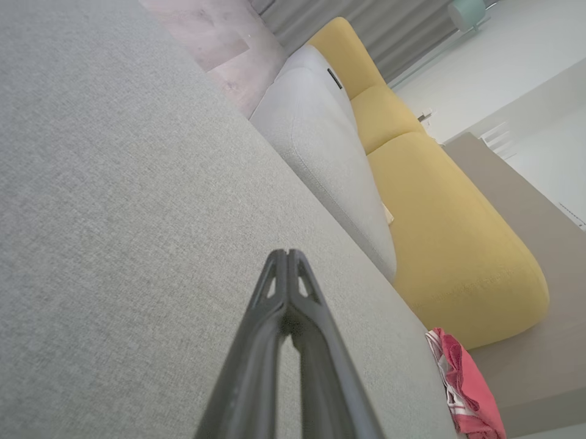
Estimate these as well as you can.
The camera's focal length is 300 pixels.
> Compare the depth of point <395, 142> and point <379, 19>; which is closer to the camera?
Point <395, 142>.
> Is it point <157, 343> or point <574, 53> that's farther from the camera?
Point <574, 53>.
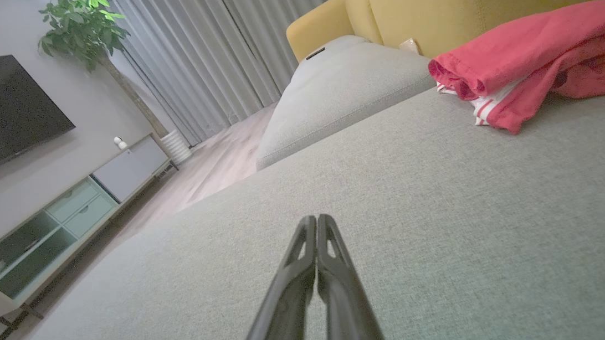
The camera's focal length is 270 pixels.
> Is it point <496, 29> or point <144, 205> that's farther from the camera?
Point <144, 205>.
